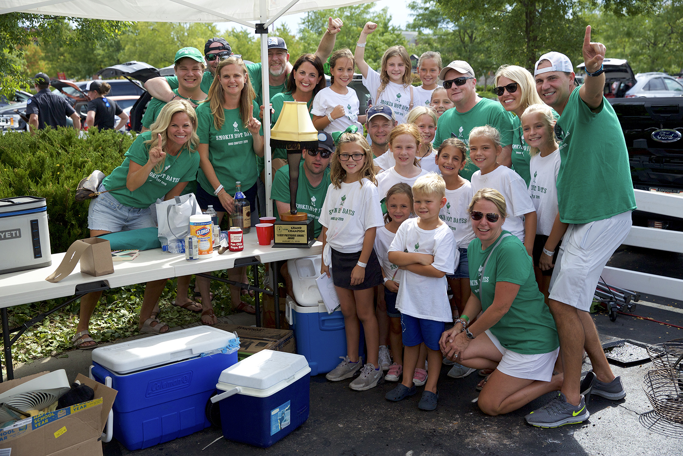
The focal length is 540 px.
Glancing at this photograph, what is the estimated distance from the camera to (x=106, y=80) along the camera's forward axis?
26391 millimetres

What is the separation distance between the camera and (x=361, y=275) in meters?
3.68

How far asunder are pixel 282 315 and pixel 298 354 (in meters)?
1.16

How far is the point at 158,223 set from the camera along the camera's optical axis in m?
3.82

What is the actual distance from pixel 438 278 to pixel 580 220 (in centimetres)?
93

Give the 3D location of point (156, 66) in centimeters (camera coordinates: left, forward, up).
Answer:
(1149, 3353, 999)

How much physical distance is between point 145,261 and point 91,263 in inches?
16.9

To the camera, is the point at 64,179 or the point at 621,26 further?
the point at 621,26

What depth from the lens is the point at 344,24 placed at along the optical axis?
32.8 m

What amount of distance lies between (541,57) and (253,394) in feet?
9.59

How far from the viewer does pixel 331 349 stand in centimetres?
397

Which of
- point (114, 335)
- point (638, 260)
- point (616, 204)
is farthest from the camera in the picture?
point (638, 260)

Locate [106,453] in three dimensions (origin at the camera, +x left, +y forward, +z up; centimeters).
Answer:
(133, 304, -127)

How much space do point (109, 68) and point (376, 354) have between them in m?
12.7

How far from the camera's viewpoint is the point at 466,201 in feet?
12.7

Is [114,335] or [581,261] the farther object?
[114,335]

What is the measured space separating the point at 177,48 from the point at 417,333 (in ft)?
111

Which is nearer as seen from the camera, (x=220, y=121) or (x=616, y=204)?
(x=616, y=204)

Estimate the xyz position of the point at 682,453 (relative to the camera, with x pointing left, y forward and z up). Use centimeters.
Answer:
(-187, 296, -123)

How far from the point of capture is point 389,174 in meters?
4.06

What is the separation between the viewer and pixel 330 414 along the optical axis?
344cm

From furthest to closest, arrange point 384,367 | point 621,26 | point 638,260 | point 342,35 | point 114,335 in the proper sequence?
point 342,35
point 621,26
point 638,260
point 114,335
point 384,367

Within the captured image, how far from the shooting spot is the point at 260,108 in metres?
4.87
